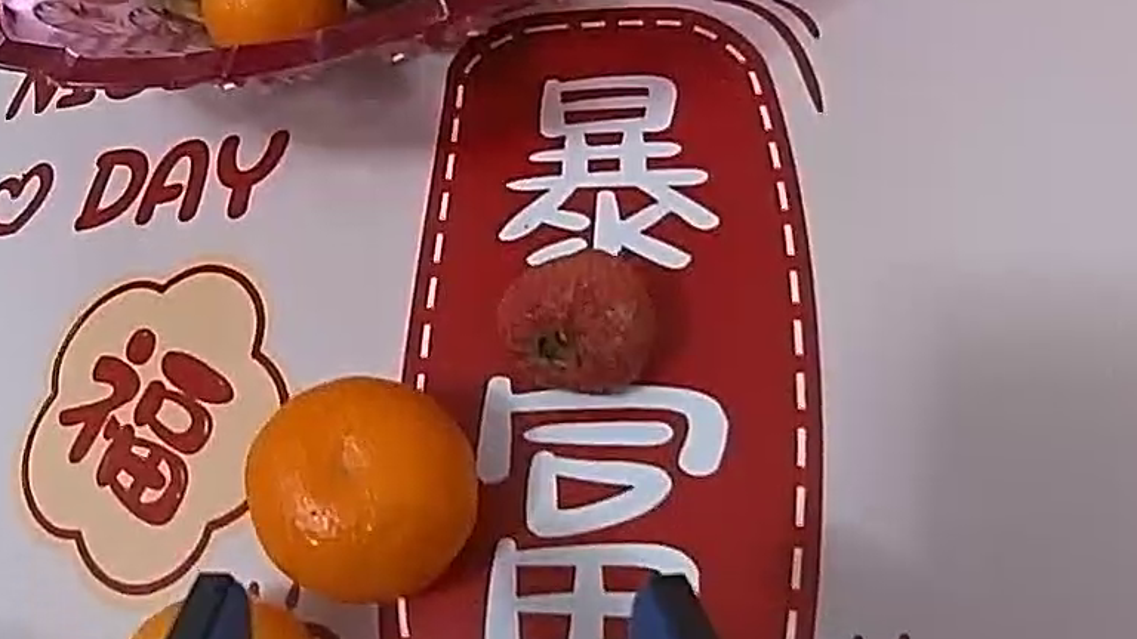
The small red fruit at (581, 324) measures 3.2 centimeters across.
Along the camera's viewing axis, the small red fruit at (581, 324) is 18.0 centimeters out.
